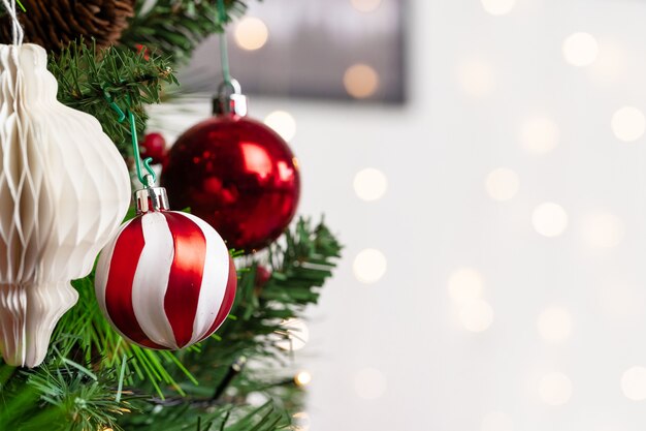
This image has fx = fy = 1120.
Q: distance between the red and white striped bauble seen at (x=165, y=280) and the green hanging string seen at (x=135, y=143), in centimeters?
5.6 cm.

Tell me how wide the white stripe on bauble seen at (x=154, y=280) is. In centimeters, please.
1.4 cm.

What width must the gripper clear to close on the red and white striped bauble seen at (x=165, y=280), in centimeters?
5.5 cm.

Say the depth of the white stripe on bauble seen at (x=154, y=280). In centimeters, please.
43.8 cm.

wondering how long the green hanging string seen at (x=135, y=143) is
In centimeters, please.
4.4 cm.

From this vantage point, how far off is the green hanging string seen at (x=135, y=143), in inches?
17.5 in.

